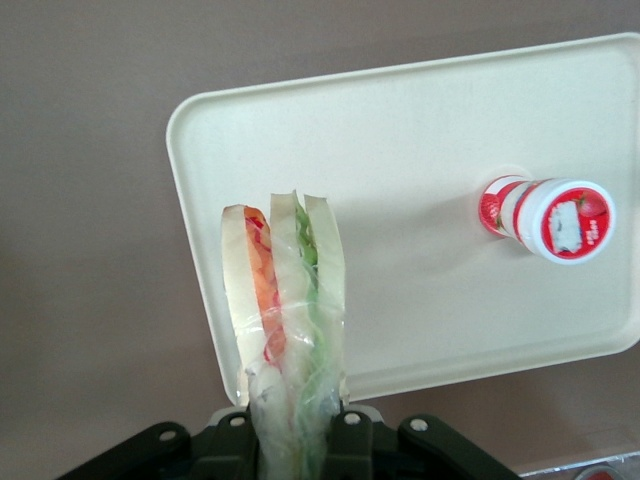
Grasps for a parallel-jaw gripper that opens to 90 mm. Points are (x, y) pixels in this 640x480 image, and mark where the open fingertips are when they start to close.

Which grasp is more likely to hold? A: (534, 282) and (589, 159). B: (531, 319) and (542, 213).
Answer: A

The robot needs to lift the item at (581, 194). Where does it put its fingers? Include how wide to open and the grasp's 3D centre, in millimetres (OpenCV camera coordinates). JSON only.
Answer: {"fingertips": [[529, 268], [567, 163]], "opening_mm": 75, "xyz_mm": [154, -19, 264]}

